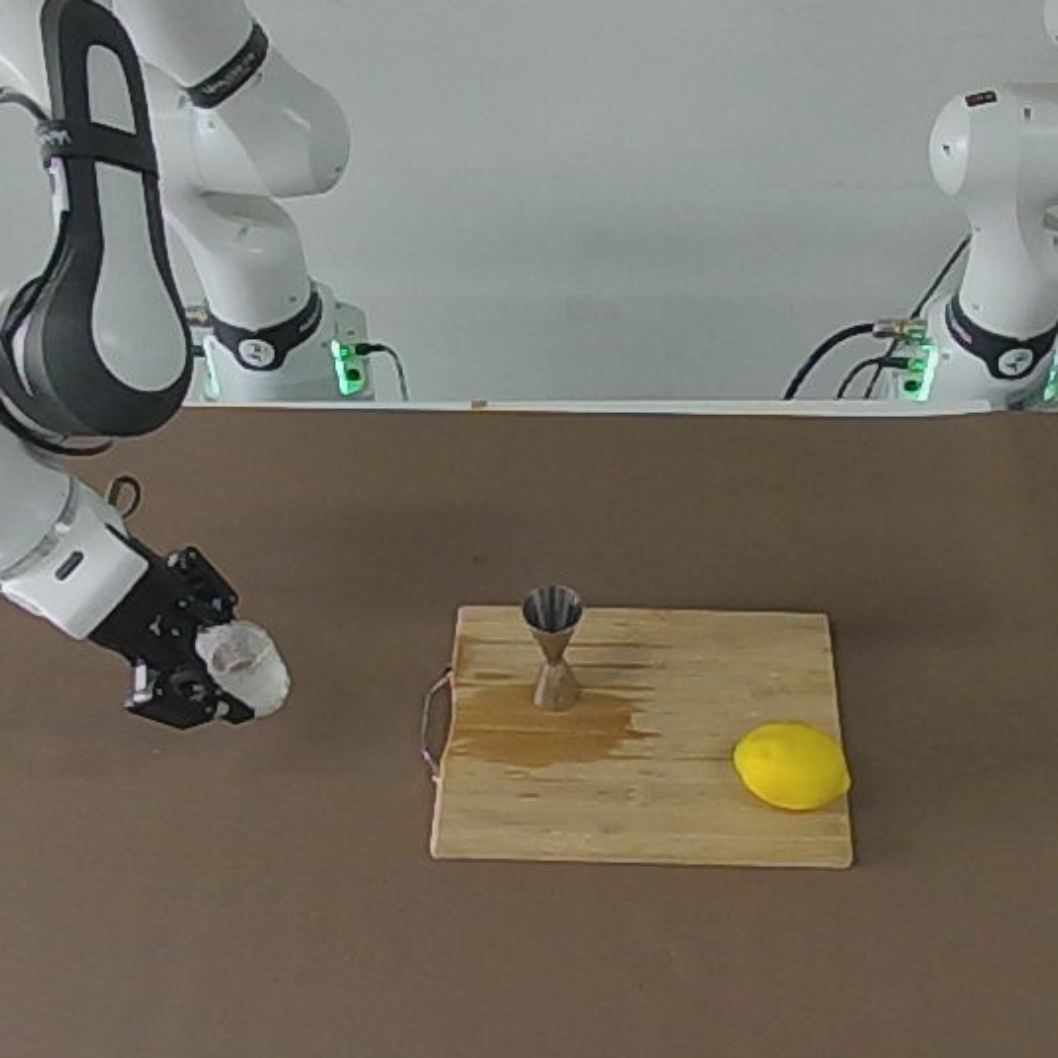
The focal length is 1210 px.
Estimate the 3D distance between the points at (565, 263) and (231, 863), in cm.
119.6
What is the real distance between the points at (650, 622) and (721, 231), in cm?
96.0
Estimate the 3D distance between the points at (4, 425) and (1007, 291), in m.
0.954
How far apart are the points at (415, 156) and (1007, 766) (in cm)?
120.2
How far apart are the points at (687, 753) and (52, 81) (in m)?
0.638
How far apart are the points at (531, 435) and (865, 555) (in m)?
0.358
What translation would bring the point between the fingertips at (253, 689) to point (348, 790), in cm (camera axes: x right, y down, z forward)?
6.5, 8.4, 4.2
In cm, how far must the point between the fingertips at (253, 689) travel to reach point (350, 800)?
12.0
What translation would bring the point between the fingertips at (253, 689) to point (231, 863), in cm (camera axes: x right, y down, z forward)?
-1.7, 13.6, 0.1
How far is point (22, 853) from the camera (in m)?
0.950
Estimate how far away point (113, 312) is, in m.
0.692
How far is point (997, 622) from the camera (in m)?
1.098
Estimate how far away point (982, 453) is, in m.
1.217
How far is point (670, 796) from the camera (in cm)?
97.1
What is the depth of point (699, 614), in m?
1.081
